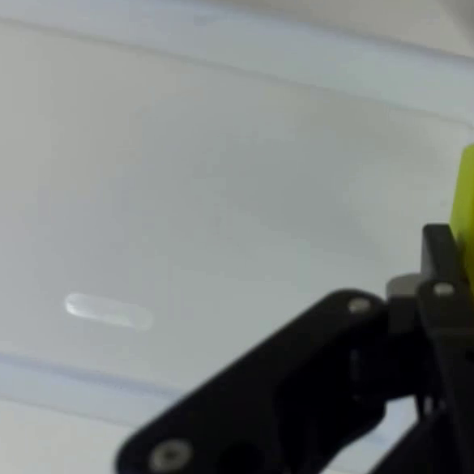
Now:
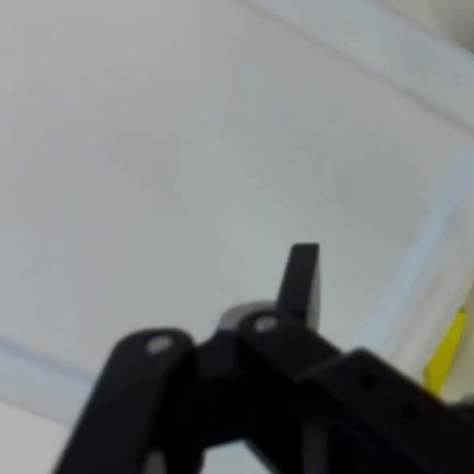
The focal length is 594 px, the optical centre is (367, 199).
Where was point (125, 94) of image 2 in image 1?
[170, 168]
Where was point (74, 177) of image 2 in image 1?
[152, 244]
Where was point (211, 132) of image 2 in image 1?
[246, 181]
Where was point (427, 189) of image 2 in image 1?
[442, 184]
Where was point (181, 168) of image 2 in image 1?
[231, 217]
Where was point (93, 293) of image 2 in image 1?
[193, 331]
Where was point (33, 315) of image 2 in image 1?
[154, 358]
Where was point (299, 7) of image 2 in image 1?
[285, 59]
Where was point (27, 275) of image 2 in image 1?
[140, 327]
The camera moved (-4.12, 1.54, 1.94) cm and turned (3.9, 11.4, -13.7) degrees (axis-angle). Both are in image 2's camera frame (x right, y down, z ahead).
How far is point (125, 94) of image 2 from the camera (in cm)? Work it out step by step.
In image 1: (170, 168)
Lens distortion: small
Without the rotation = (170, 168) rotated by (-3.9, -11.4, 13.7) degrees = (40, 143)
Shift in x = 40 - 125 = -85 px
Pixels from centre = 40 - 367 = -327 px
Depth = (focal length * move right - pixels from centre * move ahead) / shift = (594 * (-4.12) - (-327) * 1.94) / (-85) = (-2447.28 - (-634.38)) / (-85) = -1812.9 / (-85) = 21.3 cm
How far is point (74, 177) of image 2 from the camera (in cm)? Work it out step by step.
In image 1: (152, 244)
Lens distortion: small
Without the rotation = (152, 244) rotated by (-3.9, -11.4, 13.7) degrees = (-5, 218)
Shift in x = -5 - 74 = -79 px
Pixels from centre = -5 - 367 = -372 px
Depth = (focal length * move right - pixels from centre * move ahead) / shift = (594 * (-4.12) - (-372) * 1.94) / (-79) = (-2447.28 - (-721.68)) / (-79) = -1725.6 / (-79) = 21.8 cm
